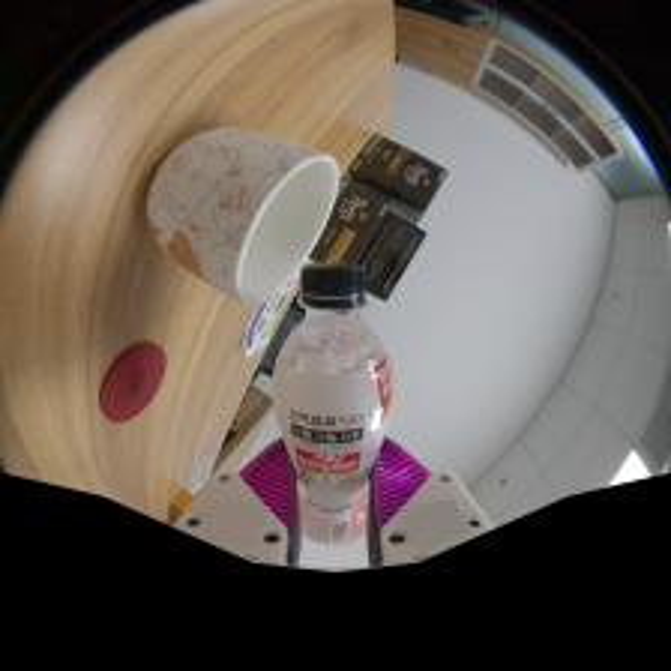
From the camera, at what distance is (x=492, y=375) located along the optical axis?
1.64 meters

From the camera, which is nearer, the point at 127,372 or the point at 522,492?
the point at 127,372

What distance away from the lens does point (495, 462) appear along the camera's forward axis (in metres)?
1.79

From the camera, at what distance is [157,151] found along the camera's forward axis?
0.09 m

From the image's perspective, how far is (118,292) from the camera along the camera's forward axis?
12.2 cm

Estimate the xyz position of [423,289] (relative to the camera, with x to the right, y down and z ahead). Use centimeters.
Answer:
(55.8, -29.0, 158.6)

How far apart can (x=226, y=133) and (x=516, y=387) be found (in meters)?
2.17

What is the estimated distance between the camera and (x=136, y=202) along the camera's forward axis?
0.10m

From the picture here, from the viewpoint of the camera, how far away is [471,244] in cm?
147.7

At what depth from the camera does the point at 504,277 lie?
1485 millimetres

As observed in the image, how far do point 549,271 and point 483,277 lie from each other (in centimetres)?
63.5

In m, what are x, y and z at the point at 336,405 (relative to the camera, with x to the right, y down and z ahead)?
(0.000, 0.026, 0.094)

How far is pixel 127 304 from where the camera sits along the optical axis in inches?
5.36

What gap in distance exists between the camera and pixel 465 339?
5.294ft

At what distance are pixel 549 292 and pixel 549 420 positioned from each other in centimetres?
101.8

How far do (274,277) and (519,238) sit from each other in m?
1.93

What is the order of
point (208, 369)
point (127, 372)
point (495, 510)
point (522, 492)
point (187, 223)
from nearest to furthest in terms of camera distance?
point (187, 223) → point (127, 372) → point (208, 369) → point (522, 492) → point (495, 510)

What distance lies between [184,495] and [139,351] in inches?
21.18

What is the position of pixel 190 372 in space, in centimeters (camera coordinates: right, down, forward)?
(-18.2, 4.8, 28.9)

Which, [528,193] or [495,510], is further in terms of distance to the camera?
[495,510]

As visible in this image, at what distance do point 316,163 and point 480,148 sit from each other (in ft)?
6.66

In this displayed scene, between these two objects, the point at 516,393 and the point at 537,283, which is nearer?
the point at 537,283

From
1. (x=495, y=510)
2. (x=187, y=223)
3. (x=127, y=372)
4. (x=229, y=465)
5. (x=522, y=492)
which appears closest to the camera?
(x=187, y=223)
